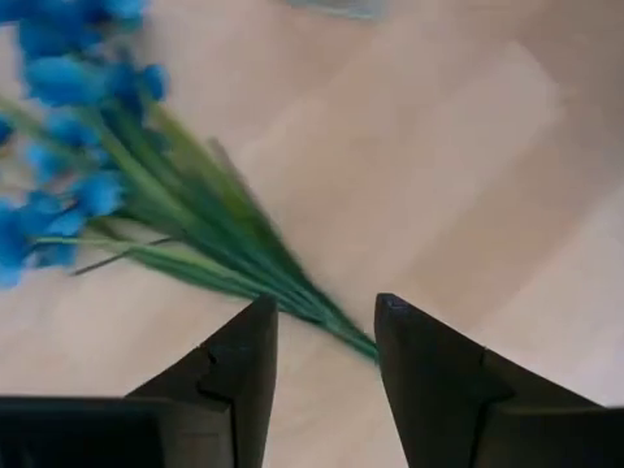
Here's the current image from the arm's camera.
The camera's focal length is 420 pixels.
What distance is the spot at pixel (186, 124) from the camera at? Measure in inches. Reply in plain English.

The camera sees the spot at pixel (186, 124) at a depth of 7.7 in.

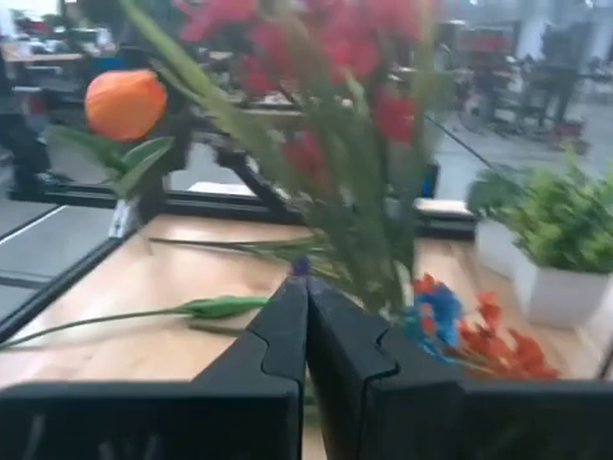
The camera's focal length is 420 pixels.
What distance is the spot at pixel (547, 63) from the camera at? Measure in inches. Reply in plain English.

The camera sees the spot at pixel (547, 63) at a depth of 150.2 in.

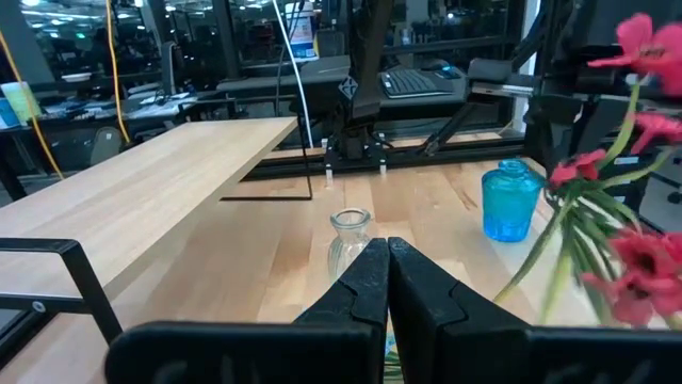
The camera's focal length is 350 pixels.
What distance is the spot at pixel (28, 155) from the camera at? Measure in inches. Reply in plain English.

The camera sees the spot at pixel (28, 155) at a depth of 116.6 in.

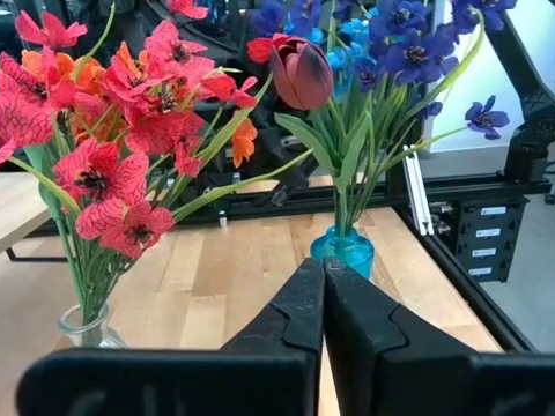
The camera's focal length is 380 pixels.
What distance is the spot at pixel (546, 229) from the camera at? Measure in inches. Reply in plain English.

The camera sees the spot at pixel (546, 229) at a depth of 85.4 in.

